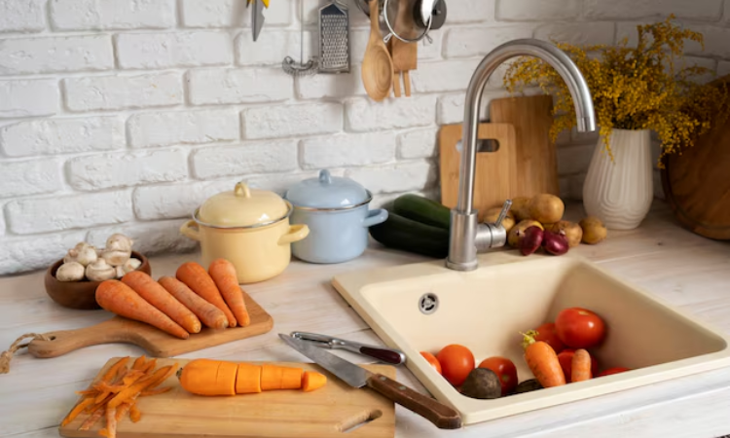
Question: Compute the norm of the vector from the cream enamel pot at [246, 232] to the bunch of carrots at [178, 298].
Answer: roughly 0.18 m

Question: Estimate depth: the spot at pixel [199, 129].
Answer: The depth is 1.97 m.

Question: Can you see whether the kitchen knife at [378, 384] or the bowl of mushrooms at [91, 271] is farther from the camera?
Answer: I think the bowl of mushrooms.

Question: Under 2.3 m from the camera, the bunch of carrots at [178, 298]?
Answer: Yes.

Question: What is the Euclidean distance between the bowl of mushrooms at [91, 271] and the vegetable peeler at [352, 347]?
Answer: ~0.44 m

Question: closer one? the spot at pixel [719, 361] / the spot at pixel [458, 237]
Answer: The spot at pixel [719, 361] is the nearer one.

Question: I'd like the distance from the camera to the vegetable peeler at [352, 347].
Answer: I'd estimate 1.65 m.

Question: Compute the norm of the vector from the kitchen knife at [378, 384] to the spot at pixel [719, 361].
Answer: It's about 0.50 m.

